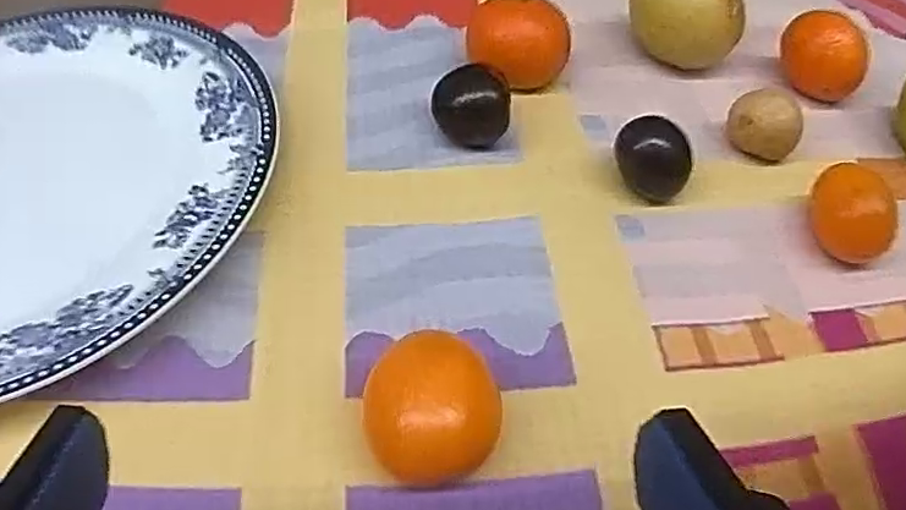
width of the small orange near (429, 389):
3.1 centimeters
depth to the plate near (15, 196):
24.5 centimeters
